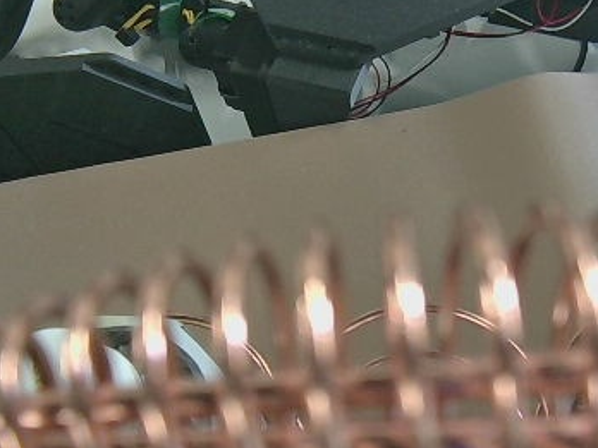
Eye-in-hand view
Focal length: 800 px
From where the camera is, is the point at (347,71) the more distant one compared to the point at (540,64)?
no
Please report the distance between the lens and the point at (275,193). (in millimeters)
434 mm
From where this photo was taken, how far away is the point at (361,325)? (in millimeters)
394 mm
How far off is the point at (296,397) from whoever took this picture? (in millimeters)
127 mm
Range to the point at (7,62)? (in millimeters)
432 mm
Give an estimate of the distance between the point at (540,64) and the point at (347,71). (in millimeters)
204 mm
Now find how far the point at (7,62) is from the point at (275,193). (in millimeters)
152 mm
